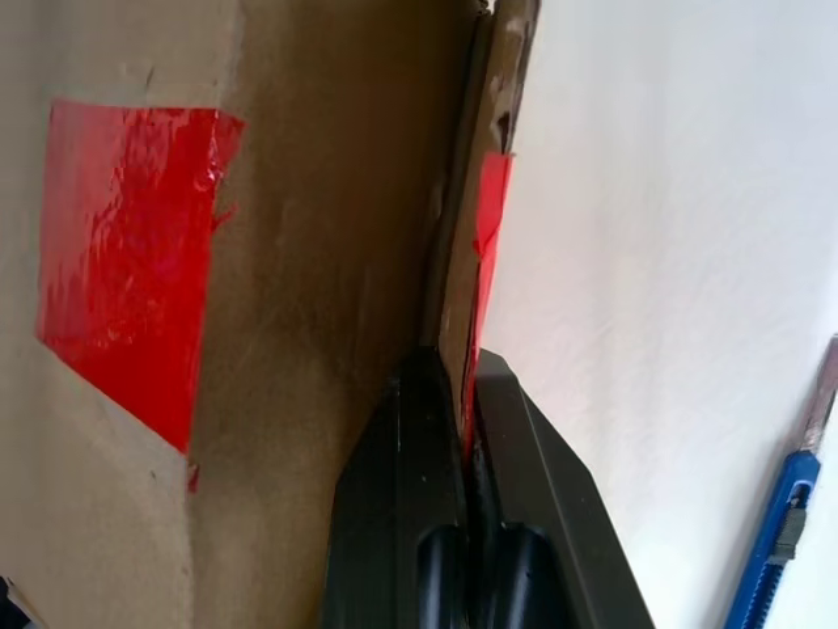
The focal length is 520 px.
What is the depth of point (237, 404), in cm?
8.2
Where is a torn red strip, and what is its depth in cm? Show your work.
Pixel: (132, 176)
Edge pixels: (100, 388), (148, 109)
Span in the image = √((148 − 100)² + (388 − 109)²) = 283 px
Real span ≈ 4.8 cm
Distance from the camera = focal length × real span ÷ span in the image = 520 × 4.8 ÷ 283 = 8.8 cm
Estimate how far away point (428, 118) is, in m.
0.091
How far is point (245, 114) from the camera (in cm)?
7.7
